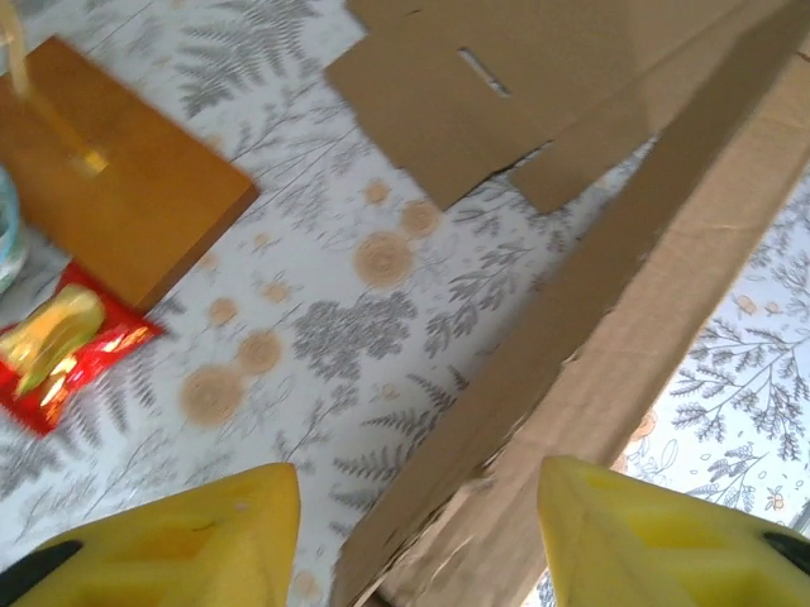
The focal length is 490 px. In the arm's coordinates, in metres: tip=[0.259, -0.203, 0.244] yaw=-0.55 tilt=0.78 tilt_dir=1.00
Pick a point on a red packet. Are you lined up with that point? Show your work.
Red packet: pixel (48, 361)
Going straight down, the gripper lands at: (411, 477)
Error right in the image ≈ -0.226 m
Error up in the image ≈ 0.070 m
Image right, in the arm's axes = (cos(yaw), sin(yaw)) = (cos(-0.55), sin(-0.55)) = (0.853, -0.523)
Image up, in the arm's axes = (-sin(yaw), cos(yaw)) = (0.523, 0.853)
Move = error right × image right + error up × image up = -0.226 × (0.853, -0.523) + 0.070 × (0.523, 0.853) = (-0.156, 0.178) m
Target = tip + move = (0.259, -0.203) + (-0.156, 0.178) = (0.103, -0.025) m
Distance to move = √((-0.156)² + 0.178²) = 0.237 m
Lined up (within 0.02 m)? 0.237 ≥ 0.02, so no
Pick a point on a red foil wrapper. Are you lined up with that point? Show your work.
Red foil wrapper: pixel (124, 331)
Going straight down, the gripper lands at: (411, 477)
Error right in the image ≈ -0.184 m
Error up in the image ≈ 0.090 m
Image right, in the arm's axes = (cos(yaw), sin(yaw)) = (cos(-0.55), sin(-0.55)) = (0.853, -0.523)
Image up, in the arm's axes = (-sin(yaw), cos(yaw)) = (0.523, 0.853)
Move = error right × image right + error up × image up = -0.184 × (0.853, -0.523) + 0.090 × (0.523, 0.853) = (-0.110, 0.173) m
Target = tip + move = (0.259, -0.203) + (-0.110, 0.173) = (0.149, -0.030) m
Distance to move = √((-0.110)² + 0.173²) = 0.205 m
Lined up (within 0.02 m)? 0.205 ≥ 0.02, so no
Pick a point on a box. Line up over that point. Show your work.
Box: pixel (570, 385)
Going straight down, the gripper lands at: (411, 477)
Error right in the image ≈ 0.054 m
Error up in the image ≈ 0.031 m
Image right, in the arm's axes = (cos(yaw), sin(yaw)) = (cos(-0.55), sin(-0.55)) = (0.853, -0.523)
Image up, in the arm's axes = (-sin(yaw), cos(yaw)) = (0.523, 0.853)
Move = error right × image right + error up × image up = 0.054 × (0.853, -0.523) + 0.031 × (0.523, 0.853) = (0.062, -0.002) m
Target = tip + move = (0.259, -0.203) + (0.062, -0.002) = (0.321, -0.205) m
Distance to move = √(0.062² + (-0.002)²) = 0.062 m
Already lined up (within 0.02 m)? 0.062 ≥ 0.02, so no
